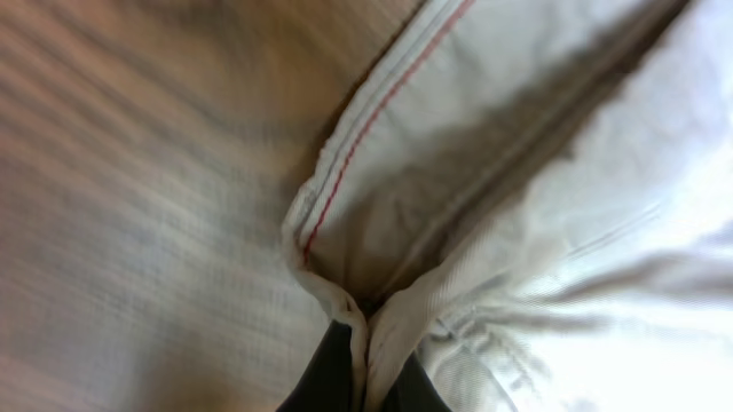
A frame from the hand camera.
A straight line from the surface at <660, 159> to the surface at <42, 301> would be 6.7 inches long.
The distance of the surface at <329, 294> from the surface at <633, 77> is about 3.7 inches.
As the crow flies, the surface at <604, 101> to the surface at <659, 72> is 0.6 inches.
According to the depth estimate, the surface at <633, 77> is 3.6 inches from the camera.
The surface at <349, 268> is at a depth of 4.0 inches.
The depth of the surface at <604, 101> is 3.6 inches.
